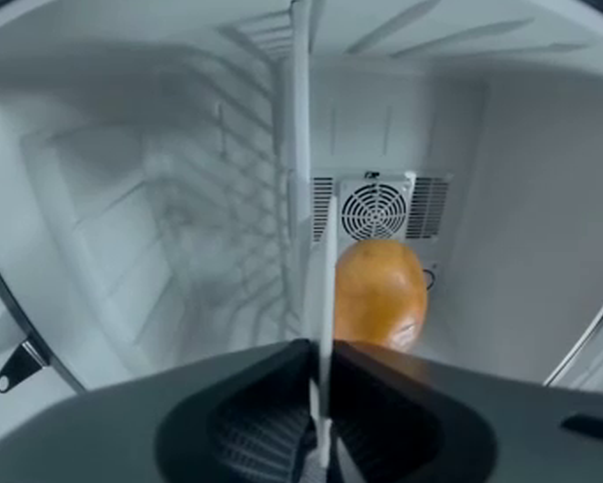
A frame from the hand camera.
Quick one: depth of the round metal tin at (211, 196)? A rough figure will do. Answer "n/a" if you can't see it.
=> n/a
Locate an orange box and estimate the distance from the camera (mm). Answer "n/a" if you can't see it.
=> n/a
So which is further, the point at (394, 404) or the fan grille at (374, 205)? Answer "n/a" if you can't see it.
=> the fan grille at (374, 205)
